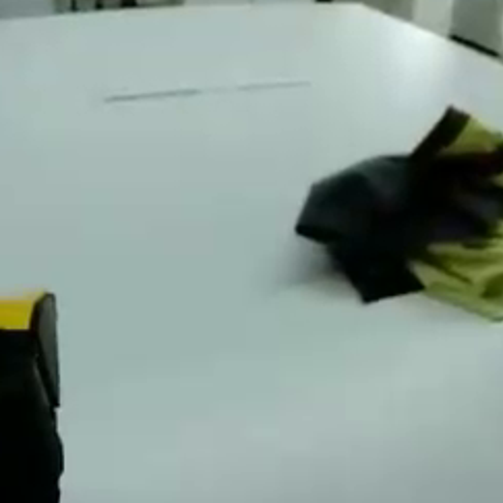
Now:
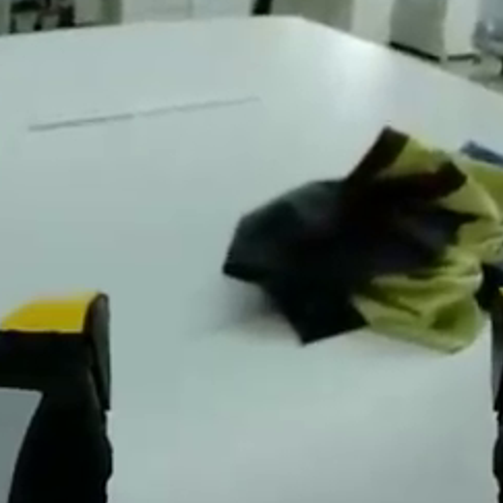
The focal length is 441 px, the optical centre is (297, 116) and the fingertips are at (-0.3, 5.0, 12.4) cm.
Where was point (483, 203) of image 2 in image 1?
out of view
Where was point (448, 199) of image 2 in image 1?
[502, 177]
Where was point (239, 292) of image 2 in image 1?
[307, 253]
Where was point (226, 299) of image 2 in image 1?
[294, 258]
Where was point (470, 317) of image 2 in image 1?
out of view
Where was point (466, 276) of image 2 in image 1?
out of view
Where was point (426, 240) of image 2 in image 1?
[481, 213]
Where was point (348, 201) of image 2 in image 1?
[413, 176]
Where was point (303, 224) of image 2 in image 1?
[373, 194]
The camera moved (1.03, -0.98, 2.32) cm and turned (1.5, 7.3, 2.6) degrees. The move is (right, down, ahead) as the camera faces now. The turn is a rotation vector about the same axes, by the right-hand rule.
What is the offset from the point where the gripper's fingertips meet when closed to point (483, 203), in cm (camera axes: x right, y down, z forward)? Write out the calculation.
In image 1: out of view, so can't triangulate
Depth by eye ≈ 26.6 cm
Right of the camera ≈ 12.1 cm
Down from the camera ≈ 5.7 cm
Offset = (right, down, depth) − fingertips = (12.1, 5.7, 26.6) − (-0.3, 5.0, 12.4) = (12.4, 0.7, 14.2) cm
Would closing now pinch that exact spot? no
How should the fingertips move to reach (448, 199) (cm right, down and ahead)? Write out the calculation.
In image 1: (502, 177)
Lens distortion: noticeable, but triangulation still works here
Without the rotation = (502, 177) rotated by (-1.5, -7.3, -2.6) degrees = (440, 178)
Parallax in y = 178 − 199 = -21 px
Pixels from centre = 178 − 116 = 62 px
Depth = (focal length × move down − pixels from centre × move ahead) / parallax = (441 × (-0.98) − 62 × 2.32) / (-21) = (-432.18 − 143.84) / (-21) = -576.02 / (-21) = 27.4 cm
Right of the camera ≈ 9.9 cm
Down from the camera ≈ 5.5 cm
Offset = (right, down, depth) − fingertips = (9.9, 5.5, 27.4) − (-0.3, 5.0, 12.4) = (10.2, 0.5, 15.0) cm
Would closing now pinch that exact spot? no
